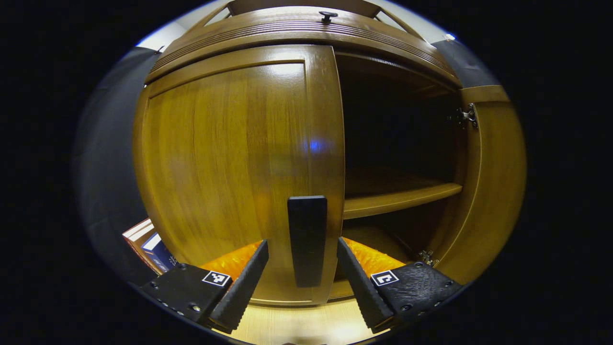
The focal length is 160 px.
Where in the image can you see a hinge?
(465,116)

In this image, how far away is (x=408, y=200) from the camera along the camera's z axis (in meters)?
0.155

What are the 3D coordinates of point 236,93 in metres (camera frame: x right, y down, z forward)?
(-0.064, -0.085, 0.113)

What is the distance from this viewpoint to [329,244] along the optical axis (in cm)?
14.4

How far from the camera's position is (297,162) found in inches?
5.18

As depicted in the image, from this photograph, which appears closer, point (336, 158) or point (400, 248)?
point (336, 158)

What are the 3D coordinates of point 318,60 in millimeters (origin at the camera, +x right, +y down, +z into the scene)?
(12, -121, 106)

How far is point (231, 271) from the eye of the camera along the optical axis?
0.079 metres

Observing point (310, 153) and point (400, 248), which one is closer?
point (310, 153)

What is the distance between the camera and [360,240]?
1.394 feet

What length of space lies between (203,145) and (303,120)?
100mm

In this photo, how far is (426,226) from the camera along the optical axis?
0.267 metres

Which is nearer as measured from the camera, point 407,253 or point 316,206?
point 316,206

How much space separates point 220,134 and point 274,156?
0.058m

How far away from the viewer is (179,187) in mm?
130

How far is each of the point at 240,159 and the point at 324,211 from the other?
91 mm

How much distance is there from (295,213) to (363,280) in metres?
0.081

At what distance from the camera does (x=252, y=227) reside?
0.146 meters
